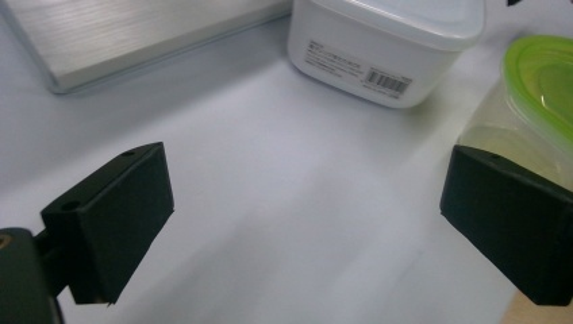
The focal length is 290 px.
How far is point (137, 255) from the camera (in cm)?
7.5
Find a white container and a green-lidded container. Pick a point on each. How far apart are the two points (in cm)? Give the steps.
White container: pixel (385, 47), depth ≈ 16.9 cm
Green-lidded container: pixel (534, 101), depth ≈ 13.6 cm
Gap across the image ≈ 7.0 cm
Depth gap = 16.9 − 13.6 = 3.3 cm
Distance = √(gap across the image² + depth gap²) = √(7.0² + 3.3²) = 7.7 cm
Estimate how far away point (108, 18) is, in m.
0.188
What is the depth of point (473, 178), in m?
0.082
